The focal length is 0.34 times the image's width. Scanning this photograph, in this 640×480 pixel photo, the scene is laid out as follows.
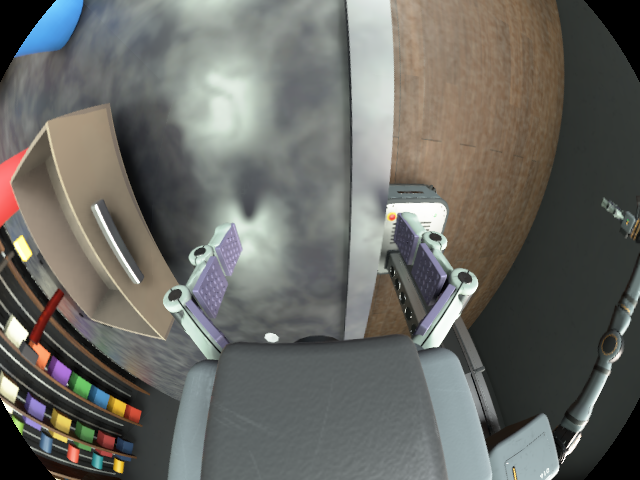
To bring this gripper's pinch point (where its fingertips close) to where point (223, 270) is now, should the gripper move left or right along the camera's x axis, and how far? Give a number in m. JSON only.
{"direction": "left", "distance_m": 0.057}

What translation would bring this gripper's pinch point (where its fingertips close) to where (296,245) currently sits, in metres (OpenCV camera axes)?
(-0.016, 0.011, 0.030)

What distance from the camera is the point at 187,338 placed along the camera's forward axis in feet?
0.893

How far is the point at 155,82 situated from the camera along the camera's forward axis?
86 millimetres

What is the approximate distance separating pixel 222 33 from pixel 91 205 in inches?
4.87

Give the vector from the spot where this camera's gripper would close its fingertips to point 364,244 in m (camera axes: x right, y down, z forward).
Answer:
(0.036, 0.010, 0.022)

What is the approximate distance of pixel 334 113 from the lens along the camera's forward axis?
0.113 meters

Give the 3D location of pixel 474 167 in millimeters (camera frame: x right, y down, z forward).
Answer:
(945, -443, 1026)

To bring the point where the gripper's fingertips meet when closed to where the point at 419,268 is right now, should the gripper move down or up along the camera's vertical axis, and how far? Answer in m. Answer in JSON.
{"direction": "down", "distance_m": 0.021}

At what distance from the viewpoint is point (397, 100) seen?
2.741 feet

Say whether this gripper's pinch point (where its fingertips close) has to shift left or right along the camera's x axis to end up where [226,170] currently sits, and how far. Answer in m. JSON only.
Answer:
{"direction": "left", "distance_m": 0.061}

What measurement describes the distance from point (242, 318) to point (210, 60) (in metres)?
0.249

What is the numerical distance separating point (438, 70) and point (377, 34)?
1.122 metres

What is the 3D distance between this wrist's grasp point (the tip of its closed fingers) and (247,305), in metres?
0.132

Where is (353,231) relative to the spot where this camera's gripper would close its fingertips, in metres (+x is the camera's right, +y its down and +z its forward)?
(0.026, 0.000, 0.014)

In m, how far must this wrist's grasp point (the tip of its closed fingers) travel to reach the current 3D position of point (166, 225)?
0.131

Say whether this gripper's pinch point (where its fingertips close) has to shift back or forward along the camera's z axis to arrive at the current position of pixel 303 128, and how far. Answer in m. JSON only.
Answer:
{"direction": "back", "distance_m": 0.022}

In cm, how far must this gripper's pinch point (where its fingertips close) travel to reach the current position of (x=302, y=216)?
2.1

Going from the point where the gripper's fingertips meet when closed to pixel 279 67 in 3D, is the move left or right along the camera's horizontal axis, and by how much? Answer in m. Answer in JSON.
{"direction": "left", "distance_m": 0.021}

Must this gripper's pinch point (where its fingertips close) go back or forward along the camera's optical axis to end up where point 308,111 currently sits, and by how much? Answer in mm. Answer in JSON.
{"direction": "back", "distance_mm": 28}
